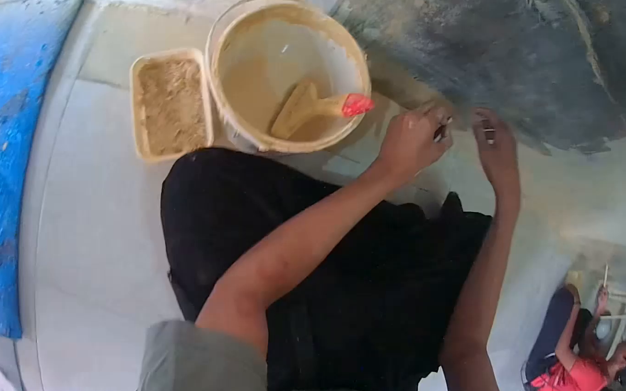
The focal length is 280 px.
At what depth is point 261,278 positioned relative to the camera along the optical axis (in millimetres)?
271

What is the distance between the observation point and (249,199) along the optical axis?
0.313 meters

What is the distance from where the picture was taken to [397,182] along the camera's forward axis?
0.351m

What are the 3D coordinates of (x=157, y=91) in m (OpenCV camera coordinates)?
(-0.241, -0.169, 0.381)

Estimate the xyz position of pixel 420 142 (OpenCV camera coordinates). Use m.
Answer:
(0.141, -0.068, 0.345)

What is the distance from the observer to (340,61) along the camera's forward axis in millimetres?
362

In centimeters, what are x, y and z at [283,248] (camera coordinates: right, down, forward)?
(-3.1, 5.7, 30.0)

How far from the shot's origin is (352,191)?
1.172 ft

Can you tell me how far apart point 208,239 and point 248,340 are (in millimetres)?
134

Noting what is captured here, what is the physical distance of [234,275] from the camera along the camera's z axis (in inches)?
10.86

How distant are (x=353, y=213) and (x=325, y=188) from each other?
4.8 centimetres

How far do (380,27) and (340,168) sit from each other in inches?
9.81

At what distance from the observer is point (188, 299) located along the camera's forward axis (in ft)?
1.010

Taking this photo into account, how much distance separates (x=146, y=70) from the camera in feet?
1.177

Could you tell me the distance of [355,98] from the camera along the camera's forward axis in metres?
0.311
